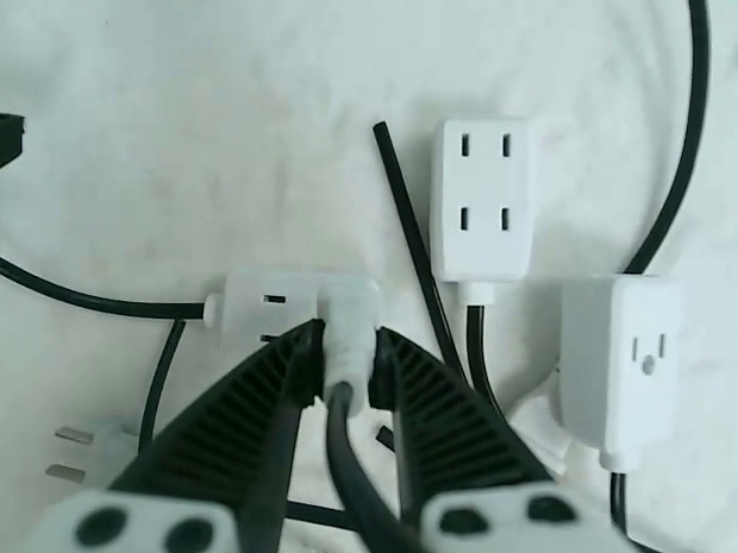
**Looking at this photo, what's the depth of point (199, 359)?**
about 18.8 centimetres

**Taking depth into account, what's the distance between the grounded outlet near (620, 353) and the boxy four-slot outlet near (483, 199)?**
about 5.7 centimetres

**Depth of point (587, 519) from the viewer?**
about 7.5 centimetres

**What's the 3D distance the white socket block near (260, 309) to point (519, 29)?**
about 13.0 centimetres

**What's the depth of the grounded outlet near (620, 353) in this frame?**
about 15.0 centimetres

**is the boxy four-slot outlet near (483, 199) closer than 10 centimetres to the camera
True or false?**
false

**how far between point (587, 519) and the loose plug near (104, 447)**
about 16.4 centimetres

**I'm trying to tell which is farther from the camera, point (640, 358) or point (519, 29).**
point (519, 29)

